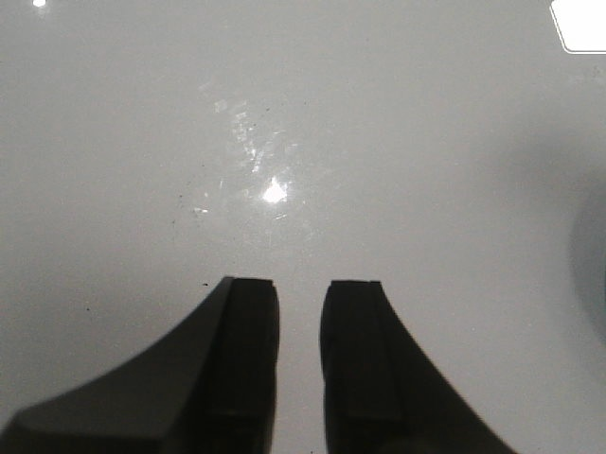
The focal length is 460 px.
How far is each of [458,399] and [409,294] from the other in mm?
228

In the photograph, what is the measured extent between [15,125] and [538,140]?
1.325 feet

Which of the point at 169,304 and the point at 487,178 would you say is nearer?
the point at 169,304

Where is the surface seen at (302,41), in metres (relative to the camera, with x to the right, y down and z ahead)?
(-0.001, -0.145, 0.409)

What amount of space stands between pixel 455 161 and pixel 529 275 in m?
0.095

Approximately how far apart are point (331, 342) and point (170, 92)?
1.102ft

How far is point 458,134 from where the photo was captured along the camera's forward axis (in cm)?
35.8

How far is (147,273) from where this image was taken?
305 mm

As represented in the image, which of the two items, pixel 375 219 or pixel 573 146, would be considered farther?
pixel 573 146

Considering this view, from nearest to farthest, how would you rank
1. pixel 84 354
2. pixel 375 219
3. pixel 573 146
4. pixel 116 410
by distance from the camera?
1. pixel 116 410
2. pixel 84 354
3. pixel 375 219
4. pixel 573 146

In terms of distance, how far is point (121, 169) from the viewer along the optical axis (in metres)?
0.345

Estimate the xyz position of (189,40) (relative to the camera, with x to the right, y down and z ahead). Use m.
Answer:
(-0.100, -0.146, 0.411)

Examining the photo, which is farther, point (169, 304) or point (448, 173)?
point (448, 173)

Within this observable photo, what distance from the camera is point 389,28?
16.36 inches

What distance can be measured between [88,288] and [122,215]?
55 millimetres

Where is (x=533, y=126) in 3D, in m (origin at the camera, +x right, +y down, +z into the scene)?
(0.177, -0.062, 0.361)

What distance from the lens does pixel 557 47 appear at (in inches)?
15.81

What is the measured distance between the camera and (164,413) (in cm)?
6.3

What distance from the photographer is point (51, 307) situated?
29.5cm

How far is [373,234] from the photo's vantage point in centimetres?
31.7

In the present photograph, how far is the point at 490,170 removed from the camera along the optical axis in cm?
34.1

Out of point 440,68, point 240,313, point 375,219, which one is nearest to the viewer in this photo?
point 240,313

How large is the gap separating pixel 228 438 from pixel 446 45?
39.9cm
